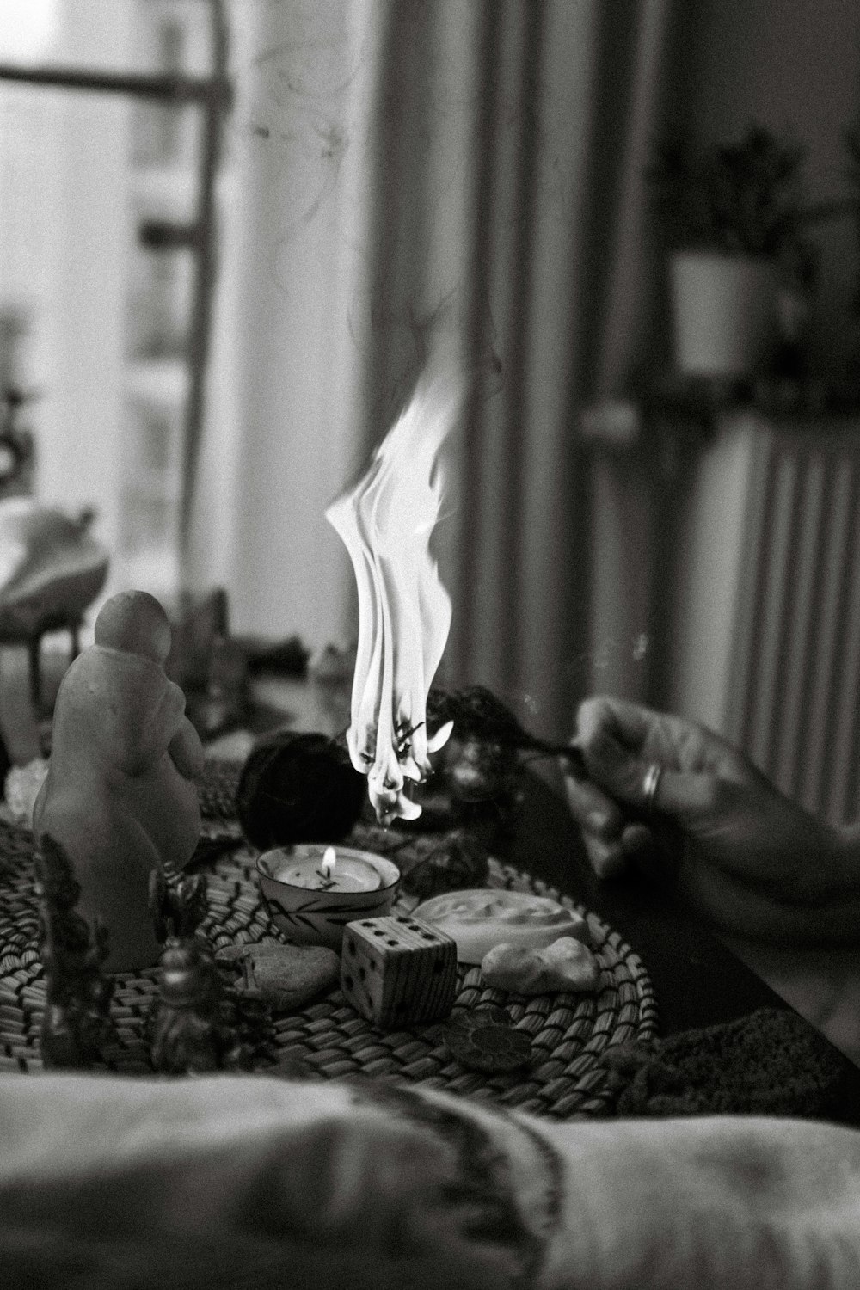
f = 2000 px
### How wide does the dark tangled yarn ball measure in cm? Leave out the unit.
7.3

### Identify the larger of the small brass statuette at column 70, row 967 and the stone figurine.
stone figurine

### What's the span of the smooth stone at column 284, row 972 along its longest direction in cm? Leave out the unit.
5.8

